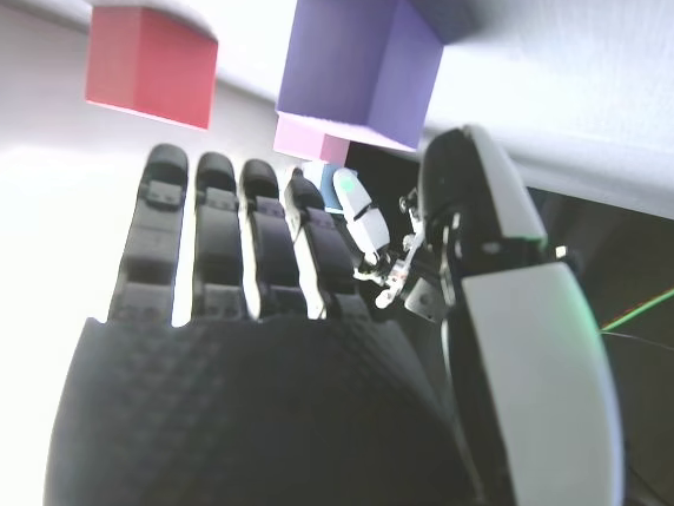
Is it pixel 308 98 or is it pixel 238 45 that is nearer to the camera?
pixel 308 98

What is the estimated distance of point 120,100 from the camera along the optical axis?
0.290 meters

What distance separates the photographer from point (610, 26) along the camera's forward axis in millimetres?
147

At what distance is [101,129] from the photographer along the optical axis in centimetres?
47.5

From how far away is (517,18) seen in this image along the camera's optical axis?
162 mm

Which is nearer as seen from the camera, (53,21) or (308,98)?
(308,98)

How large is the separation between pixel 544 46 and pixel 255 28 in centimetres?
18.7

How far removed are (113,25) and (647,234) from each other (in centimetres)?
99.3

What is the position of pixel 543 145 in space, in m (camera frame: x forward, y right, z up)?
(0.402, 0.213, 0.111)

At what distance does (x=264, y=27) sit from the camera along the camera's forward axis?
0.267 m

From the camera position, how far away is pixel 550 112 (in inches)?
11.13

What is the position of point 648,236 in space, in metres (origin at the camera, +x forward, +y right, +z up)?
(0.816, 0.678, 0.037)

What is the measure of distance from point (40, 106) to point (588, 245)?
1.008 metres

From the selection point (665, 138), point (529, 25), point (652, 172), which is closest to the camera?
point (529, 25)

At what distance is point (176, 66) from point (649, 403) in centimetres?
108.5

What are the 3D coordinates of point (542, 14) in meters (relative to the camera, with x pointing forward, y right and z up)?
(0.154, 0.081, 0.093)

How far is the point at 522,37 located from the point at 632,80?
63 mm

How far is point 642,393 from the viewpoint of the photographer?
0.825 meters

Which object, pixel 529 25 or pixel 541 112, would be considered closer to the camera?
pixel 529 25

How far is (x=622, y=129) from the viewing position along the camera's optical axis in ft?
0.885

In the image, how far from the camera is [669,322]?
79.4cm

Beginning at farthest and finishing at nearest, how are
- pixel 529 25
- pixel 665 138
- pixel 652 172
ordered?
pixel 652 172 > pixel 665 138 > pixel 529 25

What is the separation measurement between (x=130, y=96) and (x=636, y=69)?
304 millimetres
